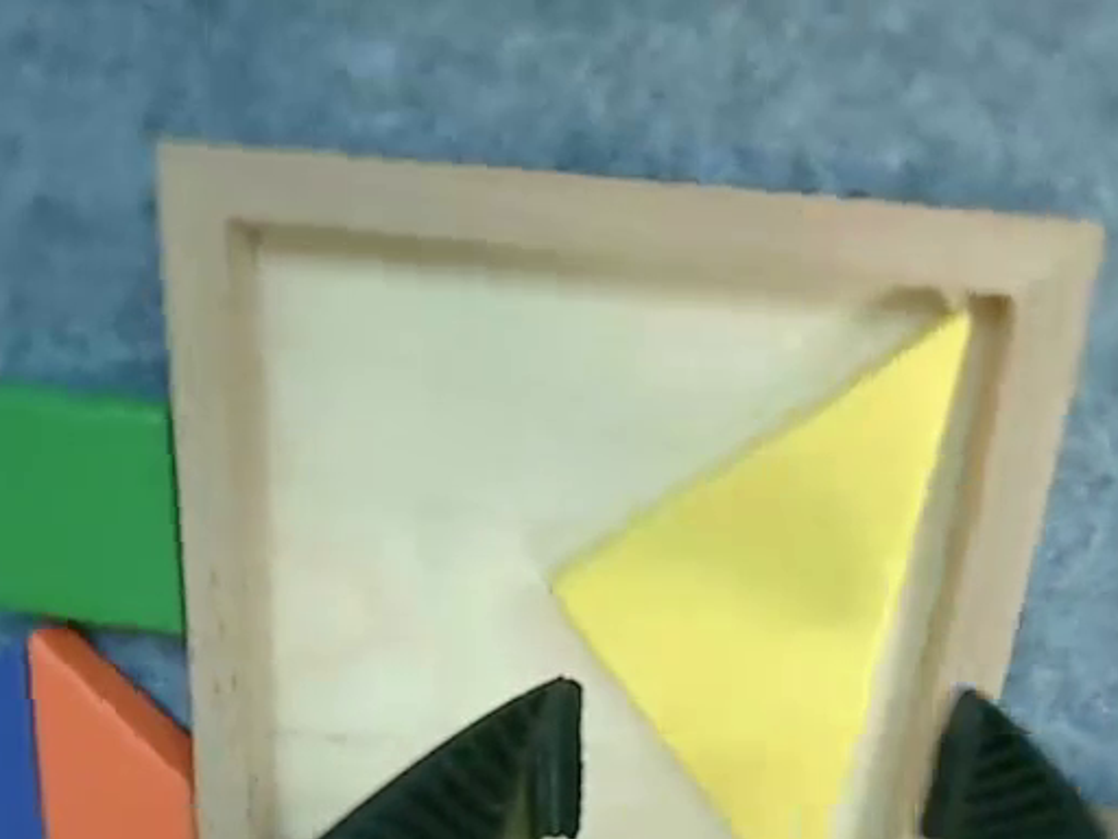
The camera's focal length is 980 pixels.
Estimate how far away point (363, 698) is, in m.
0.16
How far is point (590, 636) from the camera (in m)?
0.14
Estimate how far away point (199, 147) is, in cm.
12.7
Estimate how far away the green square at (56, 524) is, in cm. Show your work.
True span ≈ 3.5 cm
Edge pixels: (56, 390), (56, 619)
Apparent span = 619 - 390 = 229 px
Distance from the camera = focal length * true span / apparent span = 980 * 3.5 / 229 = 15.0 cm
